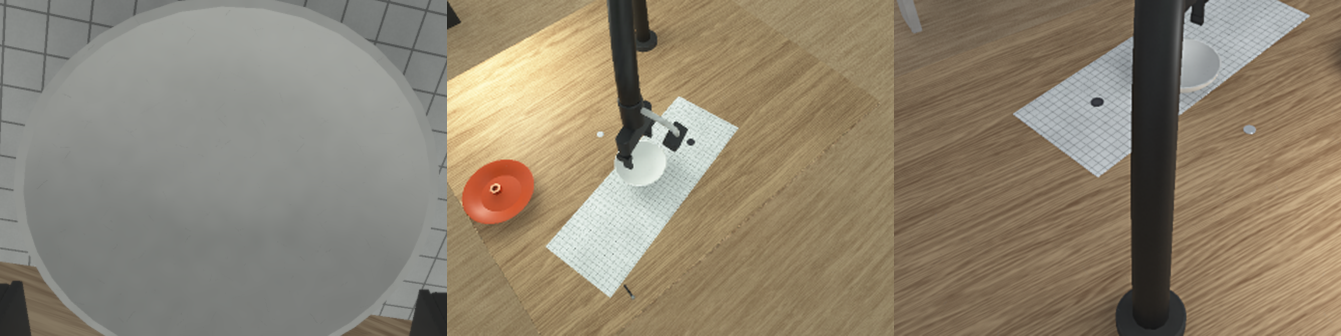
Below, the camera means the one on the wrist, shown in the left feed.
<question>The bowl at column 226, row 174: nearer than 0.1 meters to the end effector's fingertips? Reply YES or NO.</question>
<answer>YES</answer>
